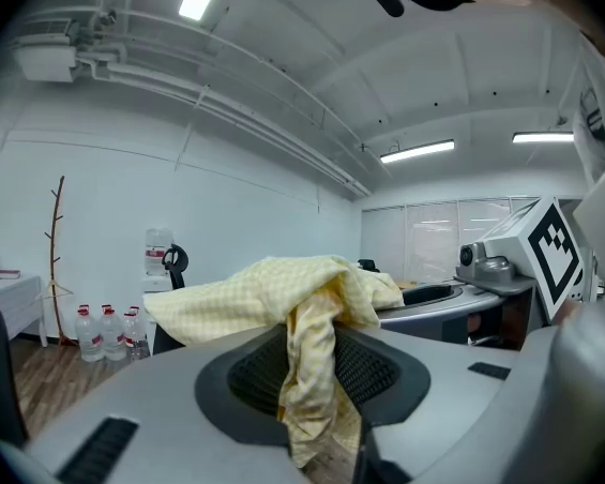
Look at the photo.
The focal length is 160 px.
Pixel [426, 242] lies at roughly 272 cm from the camera.
In camera coordinates, pixel [329, 191] has a depth of 343 cm.
Looking at pixel [273, 220] and pixel [399, 247], the camera sits closer to pixel [273, 220].
From where the picture was taken, pixel [335, 127] is about 278 cm away.
As far as I can tell, pixel [454, 269] is 229 cm from the camera.
The distance from the camera to pixel [362, 216] is 384 cm.
Going straight from pixel [454, 269] to pixel [329, 191] covers 298 cm.
Going straight from pixel [426, 242] to pixel [335, 127] covers 291 cm.
